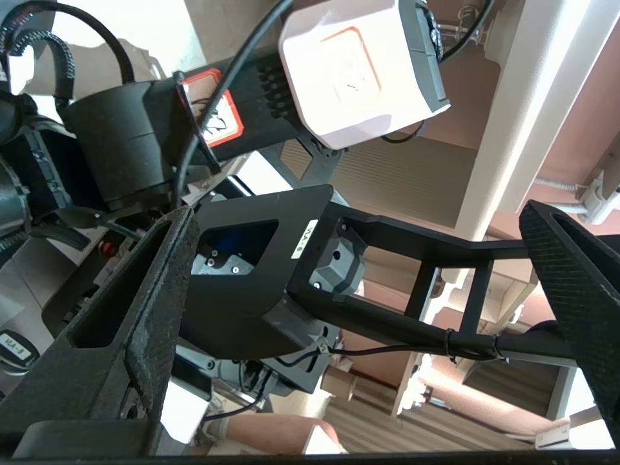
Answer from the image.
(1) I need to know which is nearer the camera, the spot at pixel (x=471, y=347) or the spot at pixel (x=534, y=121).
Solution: The spot at pixel (x=471, y=347).
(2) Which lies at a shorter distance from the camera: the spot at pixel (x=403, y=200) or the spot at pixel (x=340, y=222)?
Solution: The spot at pixel (x=340, y=222).
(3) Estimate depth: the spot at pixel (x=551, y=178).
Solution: 136.4 centimetres.
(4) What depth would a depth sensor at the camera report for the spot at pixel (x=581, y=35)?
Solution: 58.8 centimetres.
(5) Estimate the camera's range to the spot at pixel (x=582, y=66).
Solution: 62.7 centimetres.
